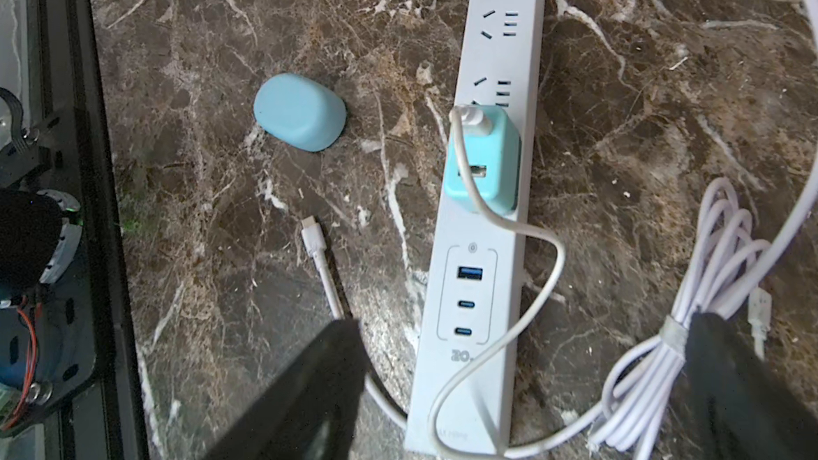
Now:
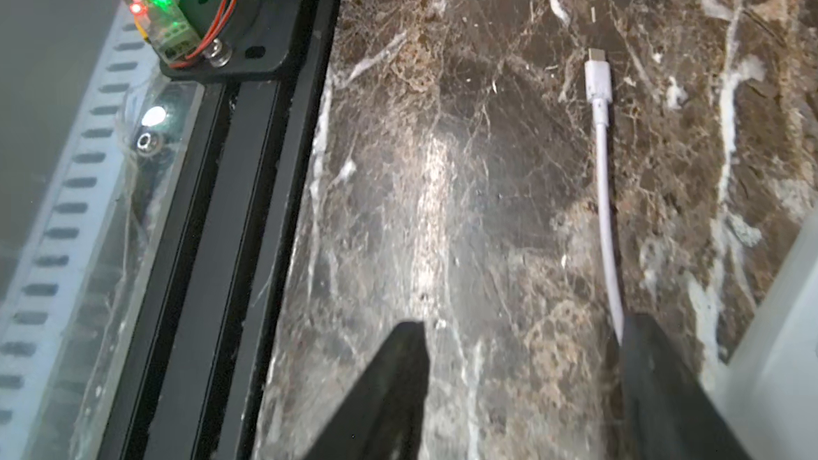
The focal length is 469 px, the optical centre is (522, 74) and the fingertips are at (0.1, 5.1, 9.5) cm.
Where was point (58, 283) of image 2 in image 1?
out of view
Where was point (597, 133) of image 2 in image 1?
[321, 274]
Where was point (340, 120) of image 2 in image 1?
[158, 376]
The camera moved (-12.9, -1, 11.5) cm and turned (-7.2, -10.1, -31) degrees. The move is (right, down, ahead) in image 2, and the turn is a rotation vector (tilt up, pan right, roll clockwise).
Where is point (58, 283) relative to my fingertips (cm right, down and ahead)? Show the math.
Match in image 1: out of view, so can't triangulate
Depth by eye ≈ 20.3 cm
Right of the camera ≈ -20.1 cm
Down from the camera ≈ 8.5 cm
From the fingertips = (right, down, depth) - fingertips = (-20.1, 8.5, 20.3) - (0.1, 5.1, 9.5) = (-20.2, 3.4, 10.8) cm
Between the fingers? no
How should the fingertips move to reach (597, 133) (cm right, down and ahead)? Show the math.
Match in image 1: (321, 274)
Lens distortion: small
Corrected for the turn = (321, 274) rotated by (7.2, 10.1, 31) degrees = (363, 102)
Disparity in x = 363 - 597 = -234 px
Pixels from centre = 363 - 522 = -159 px
Depth = (focal length · move right - pixels from centre · move ahead) / disparity = (469 · (-12.9) - (-159) · 11.5) / (-234) = (-6050.1 - (-1828.5)) / (-234) = -4221.6 / (-234) = 18.0 cm
Right of the camera ≈ 2.9 cm
Down from the camera ≈ 2.1 cm
From the fingertips = (right, down, depth) - fingertips = (2.9, 2.1, 18.0) - (0.1, 5.1, 9.5) = (2.8, -3.0, 8.5) cm
Between the fingers? no
